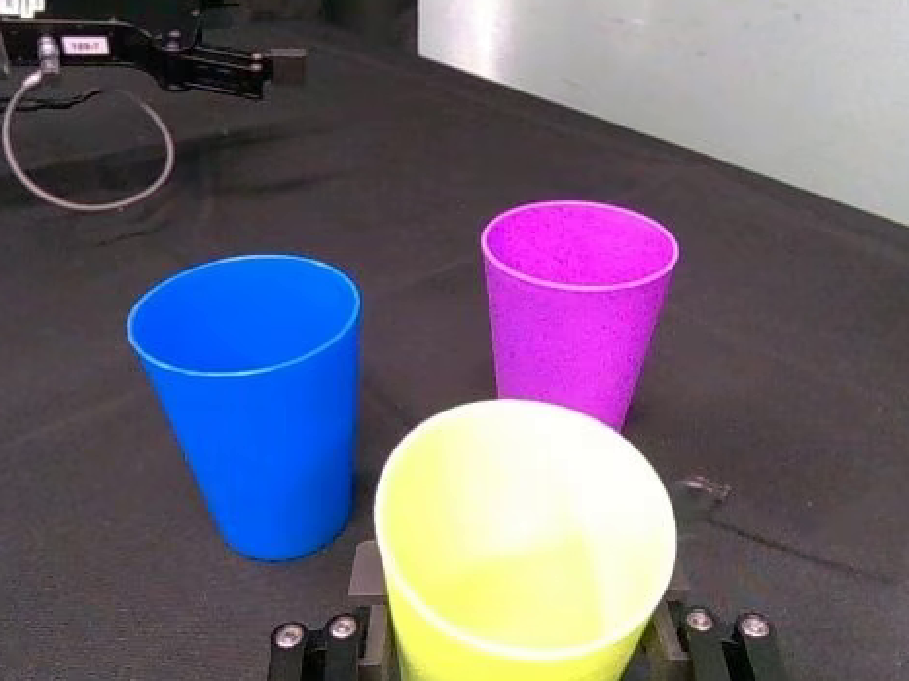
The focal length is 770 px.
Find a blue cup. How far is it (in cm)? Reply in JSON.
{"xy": [257, 399], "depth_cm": 19.3}
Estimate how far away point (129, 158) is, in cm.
52.4
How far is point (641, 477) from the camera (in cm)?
16.4
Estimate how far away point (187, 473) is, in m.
0.277
